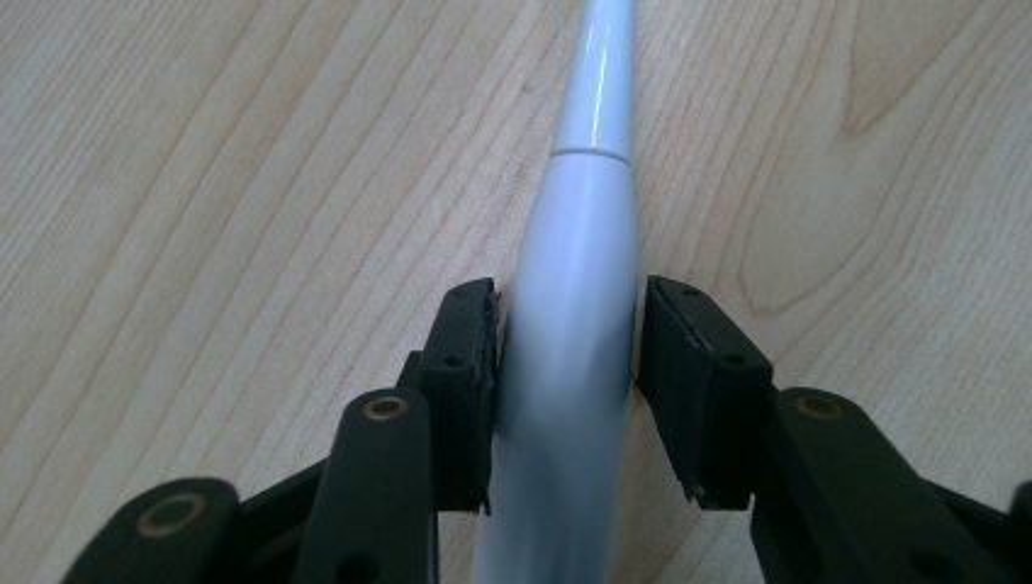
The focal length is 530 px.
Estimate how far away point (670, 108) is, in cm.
11.3
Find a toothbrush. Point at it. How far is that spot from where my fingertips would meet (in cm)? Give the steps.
Where the fingertips would meet: at (564, 322), depth ~ 11.2 cm
Toothbrush: at (543, 536), depth ~ 8.1 cm
Forward = object depth - fingertip depth = 8.1 - 11.2 = -3.1 cm
Right of the fingertips ~ -0.6 cm
Down from the fingertips ~ 3.1 cm
Straight-line distance = sqrt(forward**2 + right**2 + down**2) = sqrt((-3.1)**2 + (-0.6)**2 + 3.1**2) = 4.4 cm
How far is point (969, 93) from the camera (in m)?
0.11
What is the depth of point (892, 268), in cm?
10.7
